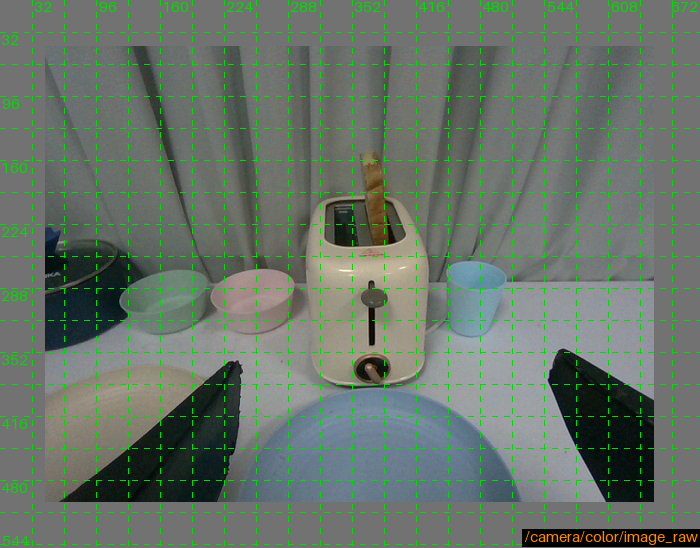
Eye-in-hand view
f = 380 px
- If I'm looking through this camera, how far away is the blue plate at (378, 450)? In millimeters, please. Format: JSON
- {"answer_mm": 350}
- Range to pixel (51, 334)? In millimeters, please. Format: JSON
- {"answer_mm": 480}
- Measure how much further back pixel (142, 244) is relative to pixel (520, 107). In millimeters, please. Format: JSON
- {"answer_mm": 131}
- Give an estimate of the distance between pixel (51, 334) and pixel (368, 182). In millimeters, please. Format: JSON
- {"answer_mm": 445}
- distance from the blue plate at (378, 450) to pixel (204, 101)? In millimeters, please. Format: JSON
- {"answer_mm": 424}
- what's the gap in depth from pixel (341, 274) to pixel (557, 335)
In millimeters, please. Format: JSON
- {"answer_mm": 146}
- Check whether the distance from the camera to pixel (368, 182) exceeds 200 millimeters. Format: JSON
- {"answer": true}
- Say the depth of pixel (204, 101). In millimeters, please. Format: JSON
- {"answer_mm": 437}
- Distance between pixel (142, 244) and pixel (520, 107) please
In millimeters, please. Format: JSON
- {"answer_mm": 548}
